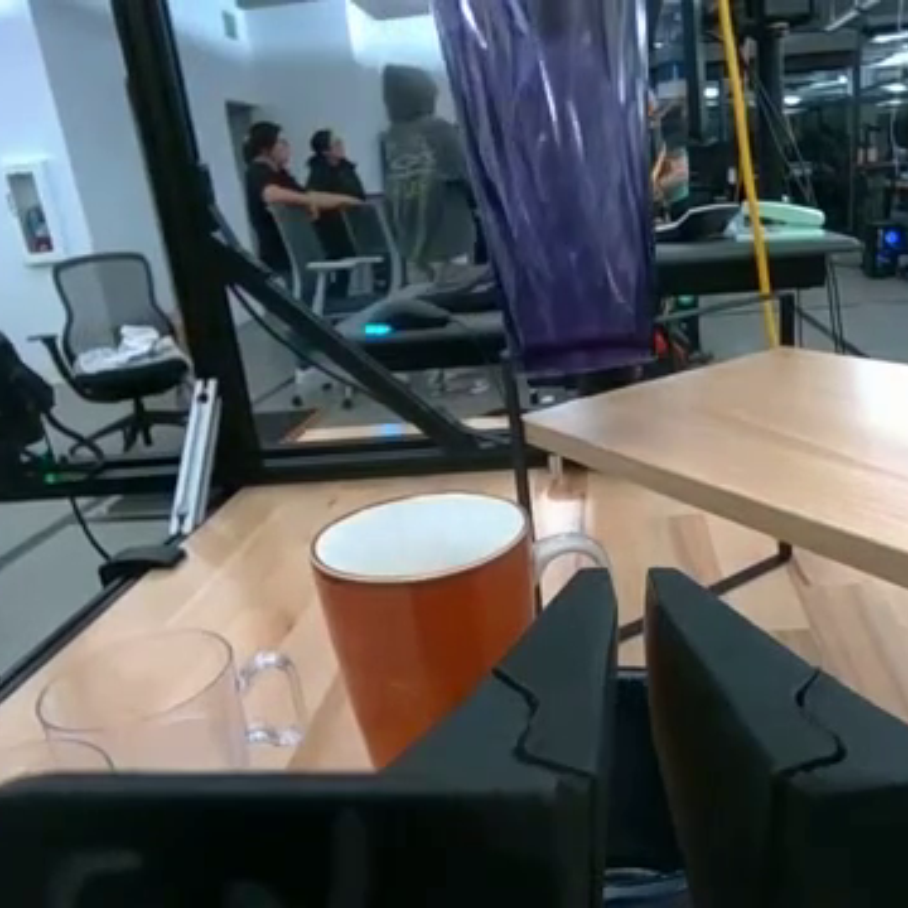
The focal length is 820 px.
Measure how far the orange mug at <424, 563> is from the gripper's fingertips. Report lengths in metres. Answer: 0.234 m, roughly.
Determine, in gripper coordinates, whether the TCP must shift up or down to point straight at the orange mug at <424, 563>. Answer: Move down.
